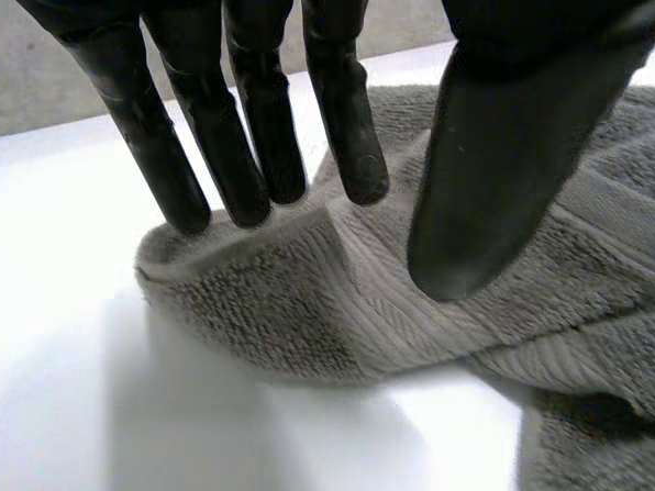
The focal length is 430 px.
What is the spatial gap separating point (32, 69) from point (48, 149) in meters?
0.130

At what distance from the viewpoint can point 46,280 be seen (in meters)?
0.321

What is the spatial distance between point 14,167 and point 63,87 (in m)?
0.163

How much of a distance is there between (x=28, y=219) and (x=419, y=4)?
2.377 feet

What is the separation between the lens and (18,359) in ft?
0.850

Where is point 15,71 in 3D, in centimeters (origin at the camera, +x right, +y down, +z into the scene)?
(-40.5, -22.6, 55.7)

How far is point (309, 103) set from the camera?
597mm

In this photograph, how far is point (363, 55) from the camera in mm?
777

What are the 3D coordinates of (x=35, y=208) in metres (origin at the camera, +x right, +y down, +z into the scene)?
(-0.279, -0.036, 0.408)

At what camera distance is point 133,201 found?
0.411 m

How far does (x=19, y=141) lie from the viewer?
55.6cm

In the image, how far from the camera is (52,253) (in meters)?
0.348

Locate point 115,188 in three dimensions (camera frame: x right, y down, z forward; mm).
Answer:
(-213, -58, 432)

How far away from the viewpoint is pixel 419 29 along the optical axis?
80.9cm

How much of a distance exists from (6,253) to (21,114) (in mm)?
329

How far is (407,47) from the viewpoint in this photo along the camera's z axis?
81.3 cm

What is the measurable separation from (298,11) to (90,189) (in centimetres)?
45.1
